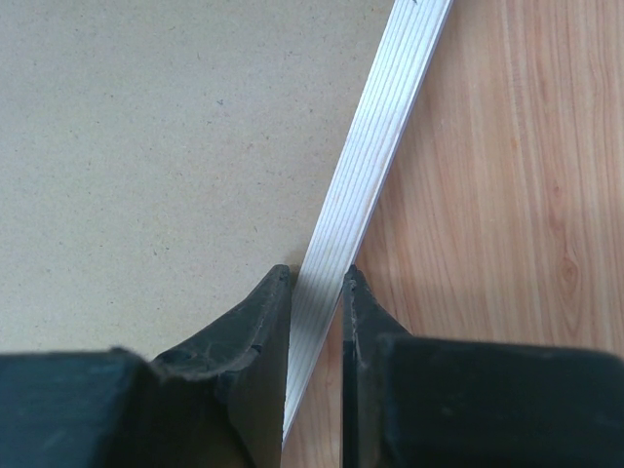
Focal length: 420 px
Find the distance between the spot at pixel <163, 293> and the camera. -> 17.0 cm
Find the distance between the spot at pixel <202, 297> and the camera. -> 16.6 cm
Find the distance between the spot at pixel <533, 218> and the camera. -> 13.7 cm
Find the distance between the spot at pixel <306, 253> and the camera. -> 14.9 cm
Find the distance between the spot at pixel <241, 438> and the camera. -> 6.6 cm
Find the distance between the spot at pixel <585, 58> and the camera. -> 12.7 cm
